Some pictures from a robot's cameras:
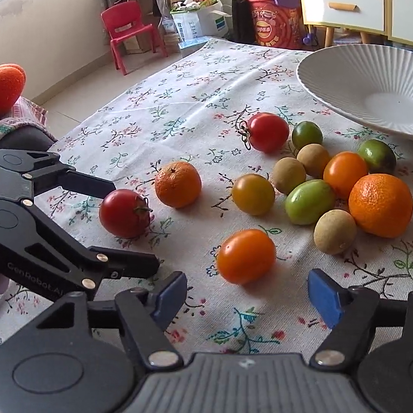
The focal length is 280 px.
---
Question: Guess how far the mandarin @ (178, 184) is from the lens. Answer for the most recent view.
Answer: Estimated at 20.3 centimeters.

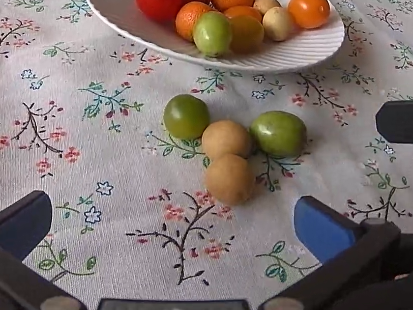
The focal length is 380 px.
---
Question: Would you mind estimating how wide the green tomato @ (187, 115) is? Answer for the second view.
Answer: Around 2.7 centimeters, I'd say.

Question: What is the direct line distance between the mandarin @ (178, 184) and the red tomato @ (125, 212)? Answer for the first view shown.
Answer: Just about 4.4 centimeters.

